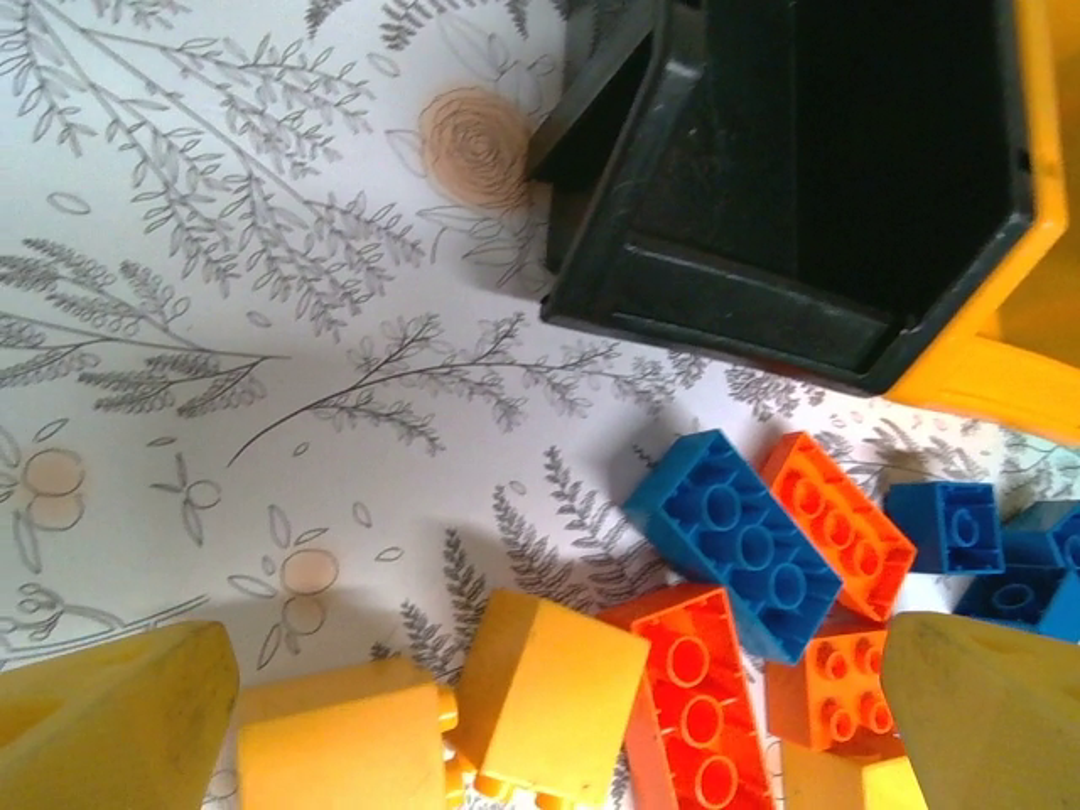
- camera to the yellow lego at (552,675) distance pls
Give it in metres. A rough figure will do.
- About 0.15m
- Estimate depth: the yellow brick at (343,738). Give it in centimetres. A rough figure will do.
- About 13cm
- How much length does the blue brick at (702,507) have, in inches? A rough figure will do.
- About 3in
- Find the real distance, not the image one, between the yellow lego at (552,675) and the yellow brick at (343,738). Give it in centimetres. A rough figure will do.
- About 5cm
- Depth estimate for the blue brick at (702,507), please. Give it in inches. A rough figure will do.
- About 7in
